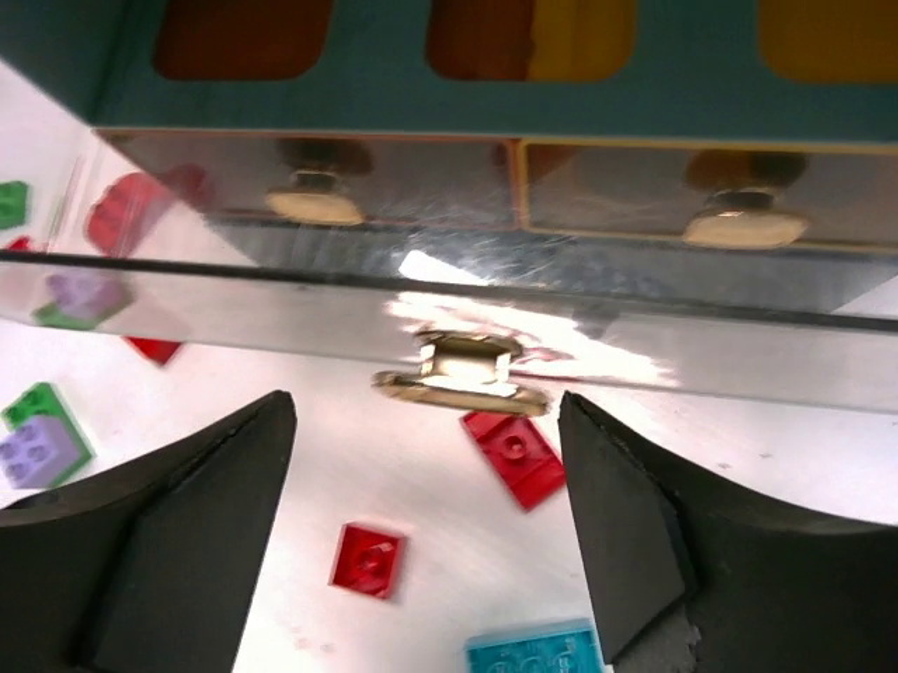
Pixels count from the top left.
Distance from the claw tips to the green lego near column 14, row 192 is estimated at 42.2 cm.
